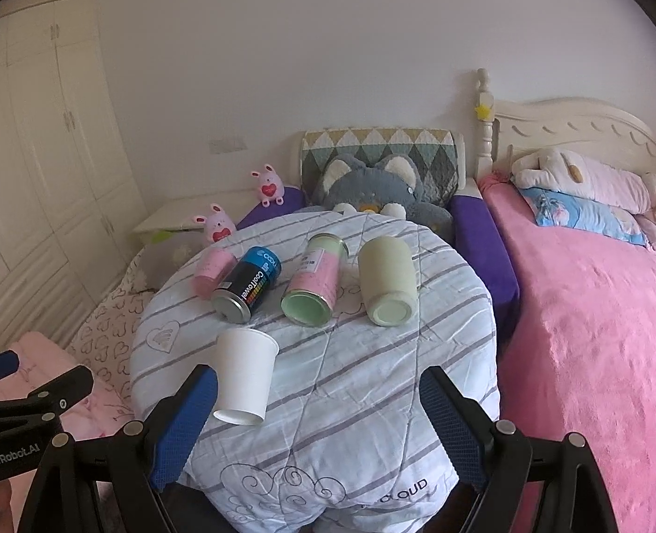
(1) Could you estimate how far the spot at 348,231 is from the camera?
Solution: 0.57 metres
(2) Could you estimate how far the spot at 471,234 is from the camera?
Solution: 0.79 metres
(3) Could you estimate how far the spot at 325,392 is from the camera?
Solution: 0.29 metres
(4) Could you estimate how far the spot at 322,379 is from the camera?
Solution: 0.30 metres
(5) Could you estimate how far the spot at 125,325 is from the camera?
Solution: 1.06 metres
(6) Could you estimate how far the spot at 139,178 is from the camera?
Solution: 1.79 metres
